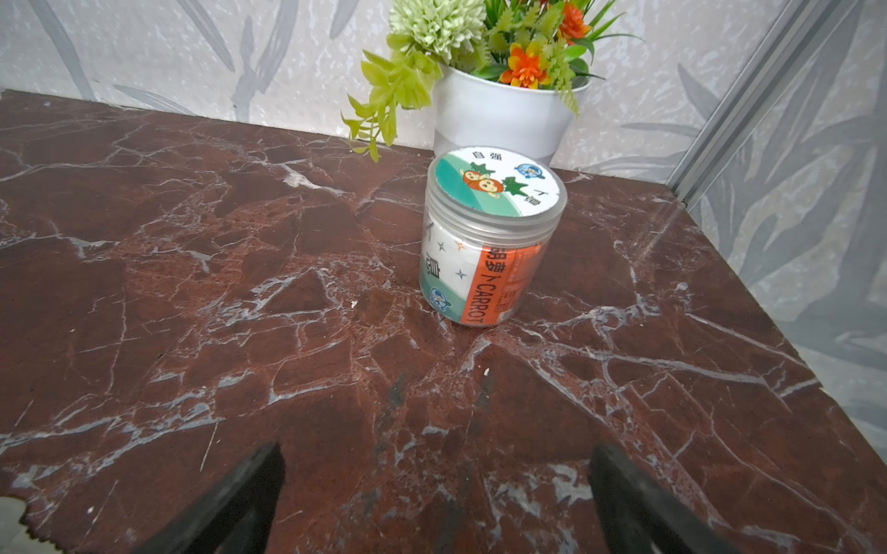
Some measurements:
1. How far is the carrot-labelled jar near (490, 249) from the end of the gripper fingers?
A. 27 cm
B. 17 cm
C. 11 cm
C
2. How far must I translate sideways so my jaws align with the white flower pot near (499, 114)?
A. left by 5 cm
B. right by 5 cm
B
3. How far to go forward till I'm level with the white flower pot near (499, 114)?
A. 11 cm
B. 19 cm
B
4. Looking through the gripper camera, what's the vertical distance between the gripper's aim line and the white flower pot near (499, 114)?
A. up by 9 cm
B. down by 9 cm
A
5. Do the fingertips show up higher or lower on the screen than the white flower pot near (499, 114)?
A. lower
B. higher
A
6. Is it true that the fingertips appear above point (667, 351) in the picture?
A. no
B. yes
A
